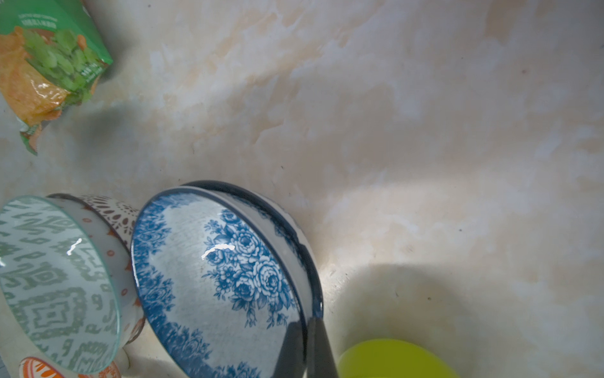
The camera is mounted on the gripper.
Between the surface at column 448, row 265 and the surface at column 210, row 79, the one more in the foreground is the surface at column 448, row 265.
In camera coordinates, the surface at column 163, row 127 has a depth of one hundred eighty-two millimetres.
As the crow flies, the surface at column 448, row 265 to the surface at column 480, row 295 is twenty-six millimetres.
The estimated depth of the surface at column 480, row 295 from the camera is one hundred thirty-six millimetres.
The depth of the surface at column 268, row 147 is one hundred fifty-eight millimetres.
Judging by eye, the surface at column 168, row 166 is one hundred eighty-eight millimetres from the camera.
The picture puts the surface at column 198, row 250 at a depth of one hundred forty-five millimetres.
